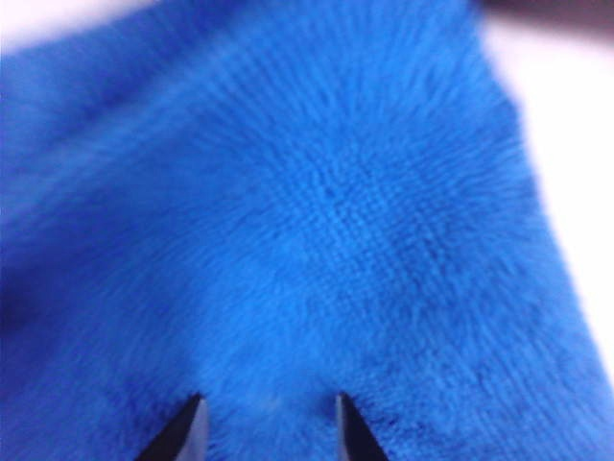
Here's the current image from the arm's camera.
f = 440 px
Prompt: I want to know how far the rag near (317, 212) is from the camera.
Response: 11.6cm

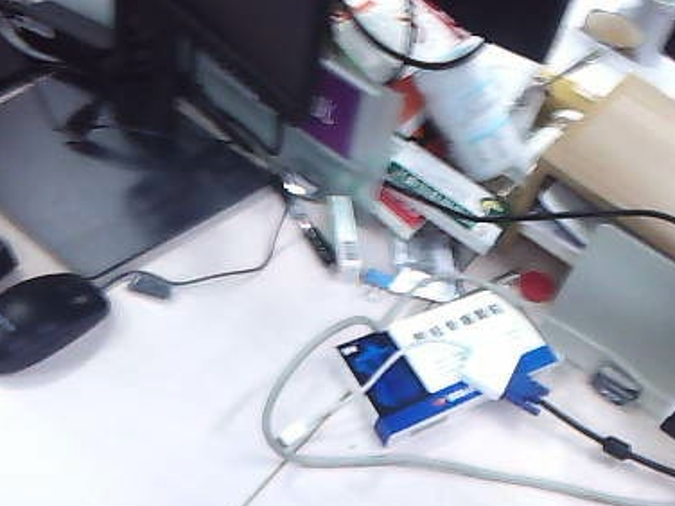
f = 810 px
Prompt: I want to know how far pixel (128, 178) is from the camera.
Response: 81.5cm

